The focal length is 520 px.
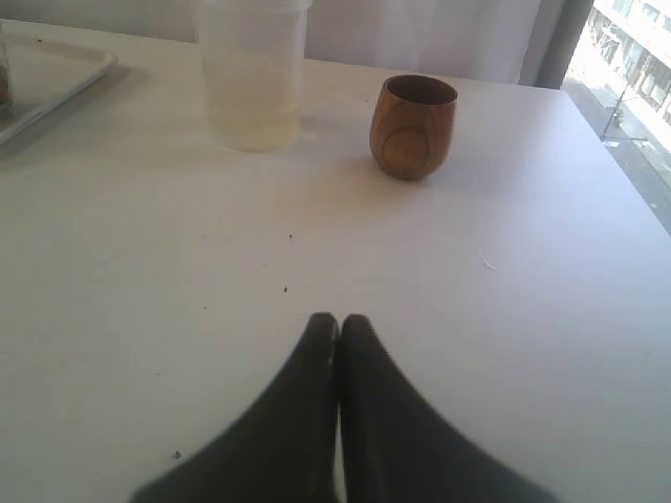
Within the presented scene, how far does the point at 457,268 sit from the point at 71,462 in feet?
0.884

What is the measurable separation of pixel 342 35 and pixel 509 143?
0.295m

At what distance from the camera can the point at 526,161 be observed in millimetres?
542

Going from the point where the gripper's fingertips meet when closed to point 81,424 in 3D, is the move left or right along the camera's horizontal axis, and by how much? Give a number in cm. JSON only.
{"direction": "left", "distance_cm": 12.7}

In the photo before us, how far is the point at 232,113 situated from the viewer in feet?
1.575

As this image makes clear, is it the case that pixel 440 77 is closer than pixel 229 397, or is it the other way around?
pixel 229 397

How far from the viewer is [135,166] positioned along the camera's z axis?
45.9 cm

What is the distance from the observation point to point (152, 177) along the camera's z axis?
0.446 meters

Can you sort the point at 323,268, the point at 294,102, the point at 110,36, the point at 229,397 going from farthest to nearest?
1. the point at 110,36
2. the point at 294,102
3. the point at 323,268
4. the point at 229,397

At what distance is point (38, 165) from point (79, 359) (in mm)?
228

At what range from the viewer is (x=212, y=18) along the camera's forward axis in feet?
1.415

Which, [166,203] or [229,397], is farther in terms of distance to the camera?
[166,203]

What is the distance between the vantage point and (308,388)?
8.4 centimetres

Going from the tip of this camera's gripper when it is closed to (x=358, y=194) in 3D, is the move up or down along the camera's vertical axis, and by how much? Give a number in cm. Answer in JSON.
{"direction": "up", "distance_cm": 6.4}

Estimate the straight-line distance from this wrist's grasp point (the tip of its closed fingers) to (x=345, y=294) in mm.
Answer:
231

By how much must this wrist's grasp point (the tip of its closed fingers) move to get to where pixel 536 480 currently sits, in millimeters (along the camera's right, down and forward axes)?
(98, 91, 138)

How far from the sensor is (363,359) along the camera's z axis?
94 millimetres

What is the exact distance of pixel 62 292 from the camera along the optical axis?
1.076ft

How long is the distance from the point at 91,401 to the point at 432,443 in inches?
9.85

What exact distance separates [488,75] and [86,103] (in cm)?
52.7

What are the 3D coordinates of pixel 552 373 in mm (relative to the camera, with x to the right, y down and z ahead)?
(131, 88, 314)

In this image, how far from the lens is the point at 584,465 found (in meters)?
0.267

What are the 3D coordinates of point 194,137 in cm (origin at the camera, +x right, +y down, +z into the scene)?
(-13.7, -8.9, 51.0)

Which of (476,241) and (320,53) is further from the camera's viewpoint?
(320,53)

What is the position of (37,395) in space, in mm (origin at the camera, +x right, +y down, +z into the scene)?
(-153, 86, 268)

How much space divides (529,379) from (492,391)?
2.7 centimetres

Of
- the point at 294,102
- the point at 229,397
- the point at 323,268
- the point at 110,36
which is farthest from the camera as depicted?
the point at 110,36
